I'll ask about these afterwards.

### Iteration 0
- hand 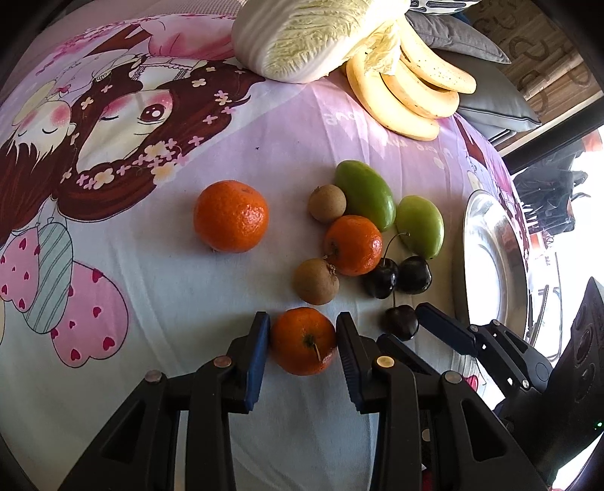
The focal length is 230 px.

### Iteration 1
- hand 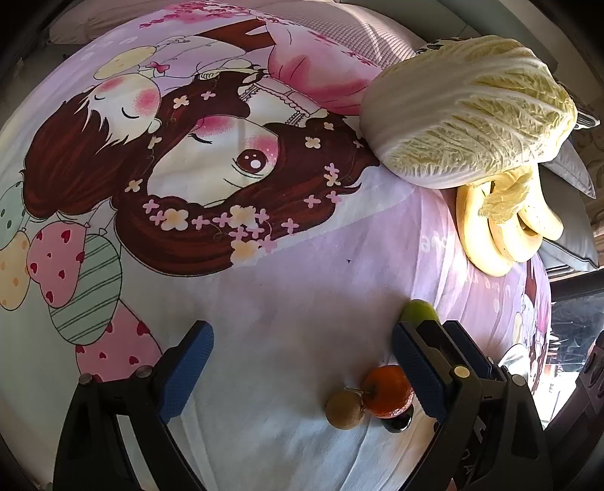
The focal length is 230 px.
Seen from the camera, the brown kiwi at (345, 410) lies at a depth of 114mm.
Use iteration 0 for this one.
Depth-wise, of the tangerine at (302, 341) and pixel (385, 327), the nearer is the tangerine at (302, 341).
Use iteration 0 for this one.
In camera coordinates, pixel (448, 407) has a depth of 50mm.
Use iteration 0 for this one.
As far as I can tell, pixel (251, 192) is 112mm from the camera.
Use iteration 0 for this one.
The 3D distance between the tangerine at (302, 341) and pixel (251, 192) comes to 78mm.
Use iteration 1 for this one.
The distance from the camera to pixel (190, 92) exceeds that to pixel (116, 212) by 22mm.
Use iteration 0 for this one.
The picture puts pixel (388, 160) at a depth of 193mm.
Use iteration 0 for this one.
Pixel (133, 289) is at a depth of 102mm.
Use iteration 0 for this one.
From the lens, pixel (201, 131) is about 135mm away.
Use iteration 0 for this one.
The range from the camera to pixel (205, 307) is 115mm.
